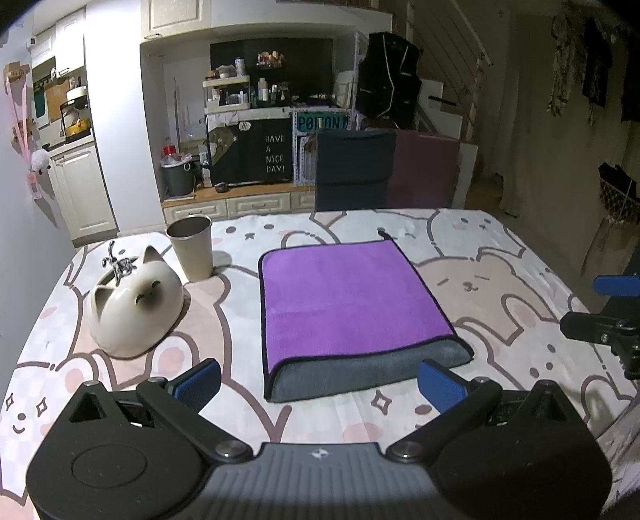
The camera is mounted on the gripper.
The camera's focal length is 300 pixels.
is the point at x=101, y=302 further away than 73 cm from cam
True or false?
False
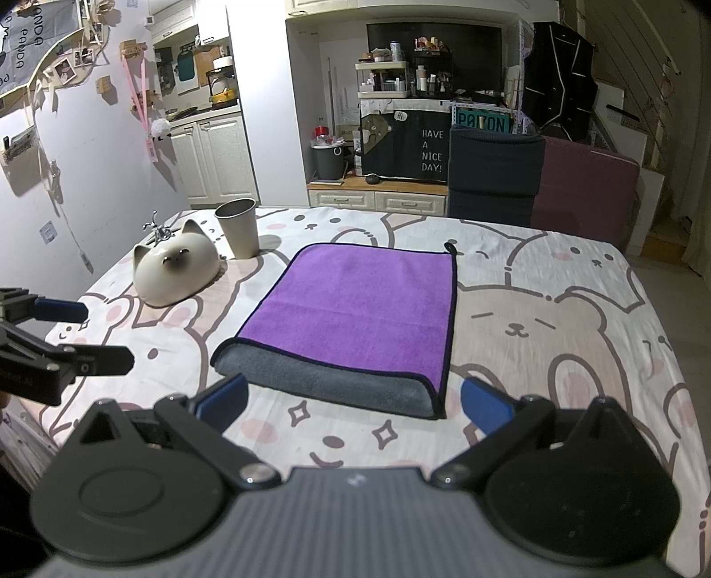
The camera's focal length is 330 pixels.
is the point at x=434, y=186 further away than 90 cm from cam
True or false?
True
